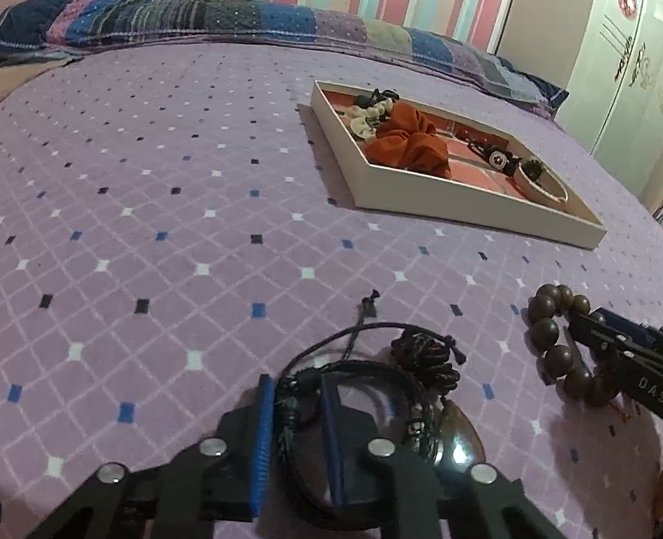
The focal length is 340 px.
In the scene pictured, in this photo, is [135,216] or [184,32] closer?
[135,216]

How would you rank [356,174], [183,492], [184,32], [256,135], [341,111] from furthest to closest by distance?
[184,32]
[341,111]
[256,135]
[356,174]
[183,492]

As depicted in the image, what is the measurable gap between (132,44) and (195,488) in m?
1.07

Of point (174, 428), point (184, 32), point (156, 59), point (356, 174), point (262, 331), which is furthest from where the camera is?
point (184, 32)

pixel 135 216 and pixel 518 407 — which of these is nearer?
pixel 518 407

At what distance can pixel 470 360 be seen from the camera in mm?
157

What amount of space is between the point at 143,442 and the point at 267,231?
132 mm

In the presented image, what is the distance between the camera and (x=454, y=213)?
0.25 meters

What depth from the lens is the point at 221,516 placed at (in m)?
0.06

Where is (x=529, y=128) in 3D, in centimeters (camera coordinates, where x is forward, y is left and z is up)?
(79.4, -58.0, 41.3)

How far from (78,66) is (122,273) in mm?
750

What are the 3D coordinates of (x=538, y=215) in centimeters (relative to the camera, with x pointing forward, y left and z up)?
(26.8, -19.2, 5.3)

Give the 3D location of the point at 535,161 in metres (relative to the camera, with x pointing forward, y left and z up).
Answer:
(0.359, -0.262, 0.141)

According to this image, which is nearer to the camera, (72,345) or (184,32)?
(72,345)

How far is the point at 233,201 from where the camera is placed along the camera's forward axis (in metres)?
0.21

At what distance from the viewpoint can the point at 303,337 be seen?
0.14 metres

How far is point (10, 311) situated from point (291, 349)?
143 mm

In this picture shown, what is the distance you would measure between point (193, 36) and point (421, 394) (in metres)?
1.02

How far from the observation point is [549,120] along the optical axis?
1181 millimetres

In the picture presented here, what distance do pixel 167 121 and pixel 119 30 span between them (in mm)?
781

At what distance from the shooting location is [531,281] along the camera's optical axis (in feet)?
0.75

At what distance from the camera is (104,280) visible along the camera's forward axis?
5.41 inches

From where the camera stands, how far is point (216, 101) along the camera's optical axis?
36.4 cm
